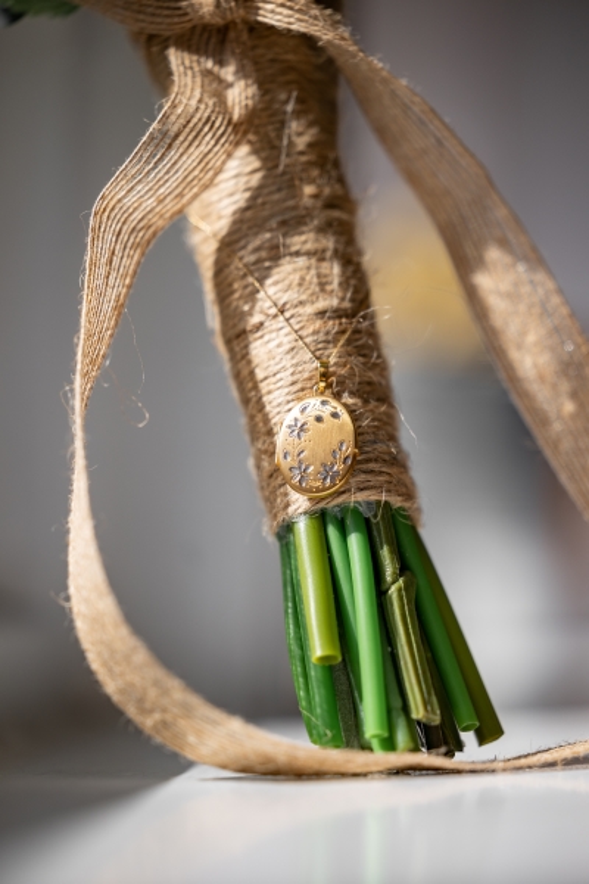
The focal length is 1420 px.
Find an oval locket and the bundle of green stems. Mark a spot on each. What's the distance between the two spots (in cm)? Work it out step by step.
Oval locket: at (317, 445), depth ≈ 32.6 cm
Bundle of green stems: at (376, 637), depth ≈ 32.0 cm
Difference across the image ≈ 4.5 cm
Depth difference = 32.6 − 32.0 = 0.6 cm
Distance = √(difference across the image² + depth difference²) = √(4.5² + 0.6²) = 4.5 cm
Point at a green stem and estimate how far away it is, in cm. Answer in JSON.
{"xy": [367, 625], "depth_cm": 32.1}
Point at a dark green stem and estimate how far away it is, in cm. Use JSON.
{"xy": [435, 622], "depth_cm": 33.2}
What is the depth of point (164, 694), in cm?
28.9
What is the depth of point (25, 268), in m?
0.418
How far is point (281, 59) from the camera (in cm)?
37.2
